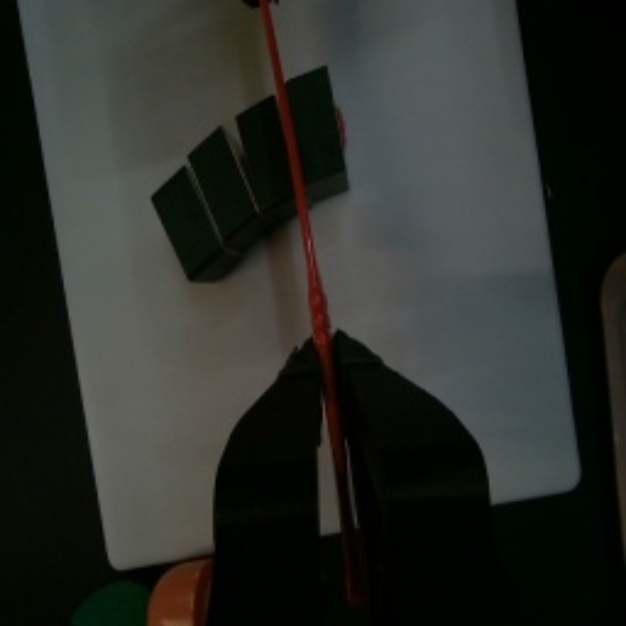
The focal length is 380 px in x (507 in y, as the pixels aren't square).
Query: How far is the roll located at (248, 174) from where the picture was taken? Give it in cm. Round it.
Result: 17
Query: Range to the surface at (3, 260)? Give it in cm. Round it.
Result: 23
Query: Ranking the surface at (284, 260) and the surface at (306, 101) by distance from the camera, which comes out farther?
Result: surface at (284, 260)
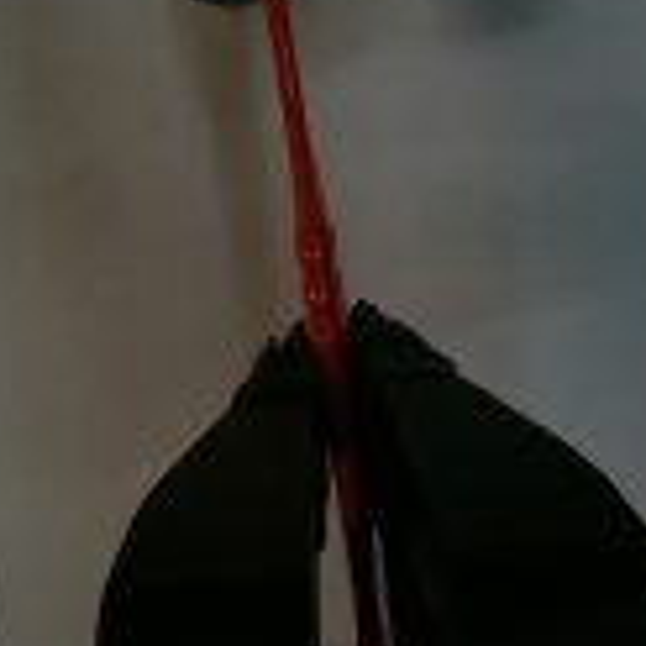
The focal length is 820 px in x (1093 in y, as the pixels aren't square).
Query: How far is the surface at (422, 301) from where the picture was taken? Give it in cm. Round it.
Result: 20
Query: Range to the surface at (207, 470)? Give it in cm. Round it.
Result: 9
